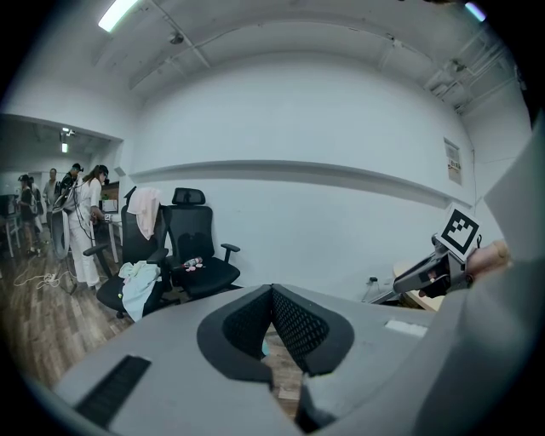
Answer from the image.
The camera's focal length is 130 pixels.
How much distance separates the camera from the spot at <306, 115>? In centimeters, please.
It's roughly 97.8 cm from the lens.
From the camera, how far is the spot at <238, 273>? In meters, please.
Roughly 1.125 m.
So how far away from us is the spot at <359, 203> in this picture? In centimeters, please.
Roughly 111.0 cm from the viewpoint.
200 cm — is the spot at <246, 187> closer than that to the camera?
yes
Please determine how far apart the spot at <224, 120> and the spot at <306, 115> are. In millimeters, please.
My estimate is 830 mm.
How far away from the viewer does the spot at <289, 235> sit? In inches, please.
The depth is 49.8 in.
